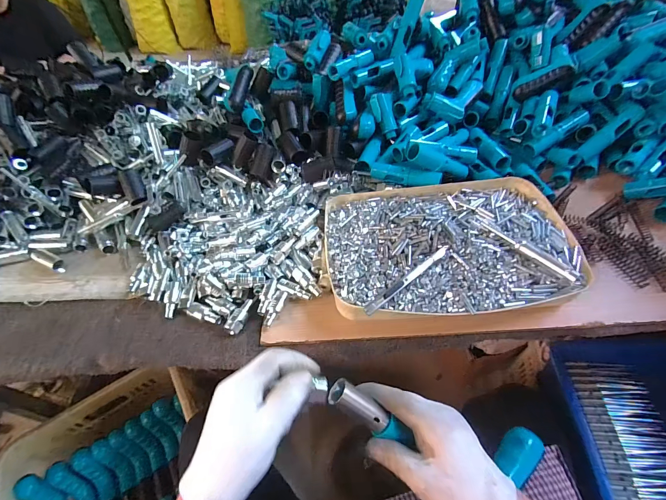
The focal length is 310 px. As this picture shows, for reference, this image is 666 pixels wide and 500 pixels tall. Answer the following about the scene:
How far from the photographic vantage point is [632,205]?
1.701ft

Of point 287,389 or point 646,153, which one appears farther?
point 646,153

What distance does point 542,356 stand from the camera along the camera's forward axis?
2.294 ft

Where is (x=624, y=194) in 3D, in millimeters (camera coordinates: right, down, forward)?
(500, -94, 532)

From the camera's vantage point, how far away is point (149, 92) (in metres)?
0.69

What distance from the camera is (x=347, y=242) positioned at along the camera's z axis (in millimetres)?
452

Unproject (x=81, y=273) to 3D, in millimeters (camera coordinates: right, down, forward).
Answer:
(-431, 40, 533)

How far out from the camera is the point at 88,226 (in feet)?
1.87

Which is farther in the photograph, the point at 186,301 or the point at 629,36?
the point at 629,36

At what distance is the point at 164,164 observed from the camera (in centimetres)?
62.2

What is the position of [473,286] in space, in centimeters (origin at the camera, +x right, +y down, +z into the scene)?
(17.8, 4.7, 39.5)

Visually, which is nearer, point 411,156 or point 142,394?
point 411,156

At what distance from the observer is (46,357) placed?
436mm

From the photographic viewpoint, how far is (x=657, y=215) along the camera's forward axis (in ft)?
1.61

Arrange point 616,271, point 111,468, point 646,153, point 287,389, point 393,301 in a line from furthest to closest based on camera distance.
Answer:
point 111,468 > point 646,153 > point 616,271 > point 393,301 > point 287,389

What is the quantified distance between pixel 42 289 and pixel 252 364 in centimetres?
47.6

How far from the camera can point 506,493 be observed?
25.5 centimetres

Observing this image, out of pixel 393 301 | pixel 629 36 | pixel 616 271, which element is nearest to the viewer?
pixel 393 301

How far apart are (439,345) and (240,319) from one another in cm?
73.6

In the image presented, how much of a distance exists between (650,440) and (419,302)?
507 mm

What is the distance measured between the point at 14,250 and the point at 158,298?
34.8 centimetres

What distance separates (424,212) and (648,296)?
12.31 inches

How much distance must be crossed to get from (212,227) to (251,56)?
95.4 cm
